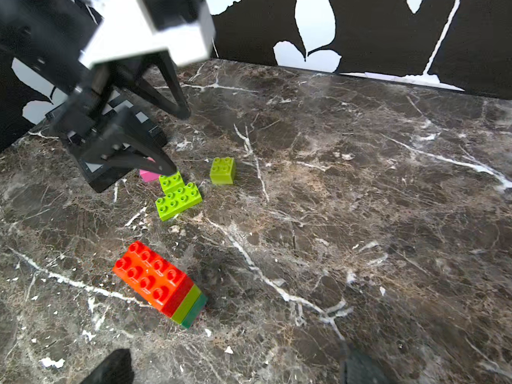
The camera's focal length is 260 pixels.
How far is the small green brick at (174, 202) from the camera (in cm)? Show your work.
True span ~ 6.2 cm
Edges: (158, 211), (198, 190)
Apparent span = sqrt((198 - 158)**2 + (211 - 190)**2) = 45 px
Depth = focal length * true span / apparent span = 260 * 6.2 / 45 = 35.8 cm
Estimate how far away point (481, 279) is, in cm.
24.6
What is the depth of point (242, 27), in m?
0.541
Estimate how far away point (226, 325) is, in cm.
27.0
